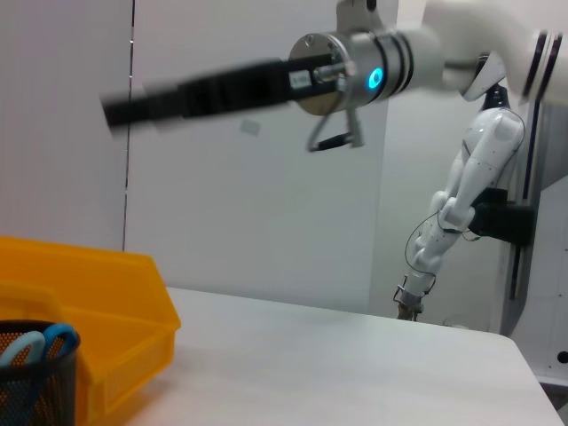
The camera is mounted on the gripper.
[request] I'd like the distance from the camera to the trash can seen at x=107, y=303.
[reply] Around 0.515 m
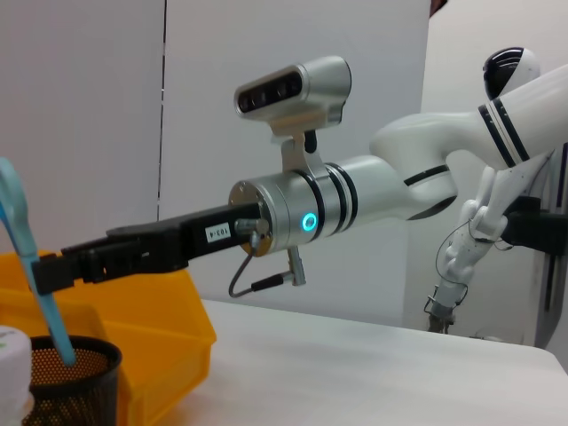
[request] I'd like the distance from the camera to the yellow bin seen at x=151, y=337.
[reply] Around 0.515 m
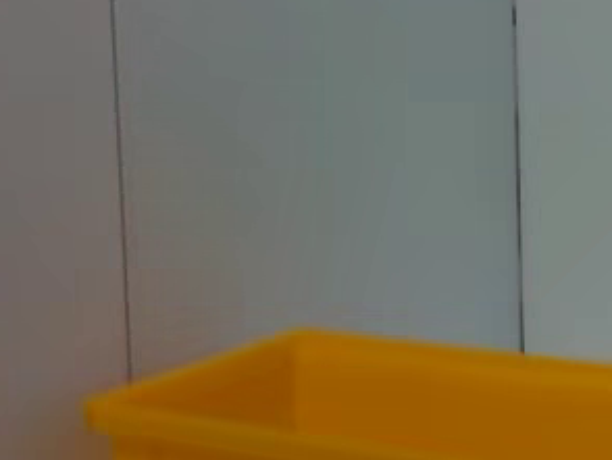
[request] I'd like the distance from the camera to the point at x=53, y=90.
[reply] Around 0.511 m
